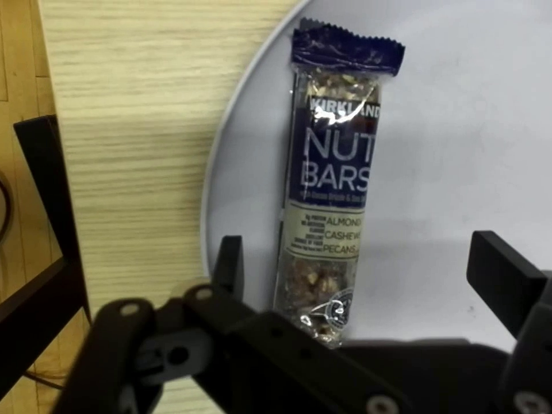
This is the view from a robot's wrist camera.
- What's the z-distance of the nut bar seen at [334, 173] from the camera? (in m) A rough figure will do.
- 0.18 meters.
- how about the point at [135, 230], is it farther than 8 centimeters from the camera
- Yep.
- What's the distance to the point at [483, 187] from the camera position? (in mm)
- 203 millimeters.
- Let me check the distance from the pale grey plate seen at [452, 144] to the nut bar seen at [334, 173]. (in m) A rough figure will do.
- 0.06 meters.
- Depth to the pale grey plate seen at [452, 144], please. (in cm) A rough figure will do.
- 20 centimeters.
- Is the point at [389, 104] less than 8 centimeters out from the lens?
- Nope.
